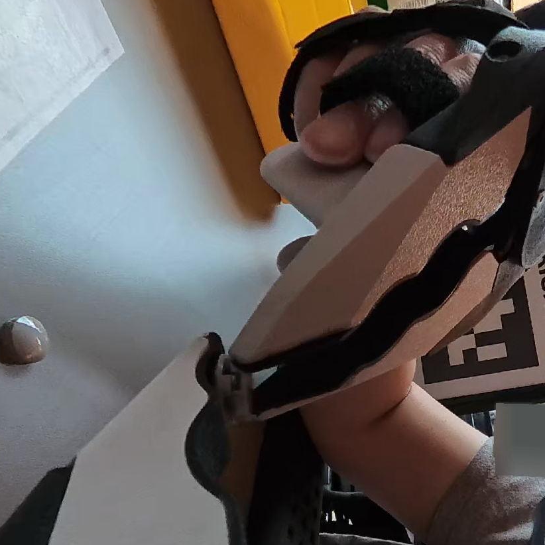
[request] Depth-wise, the surface at (276, 302) or the surface at (34, 426): which comes first?
[reply] The surface at (276, 302) is in front.
[request] which one closer to camera, the surface at (341, 372) or the surface at (259, 100)?
[reply] That's the surface at (341, 372).
[request] Say the depth of the surface at (367, 283).
[reply] Somewhere near 121 mm.
[request] In this picture, how far from the camera is the surface at (334, 526)?
[reply] Estimated at 1228 mm.
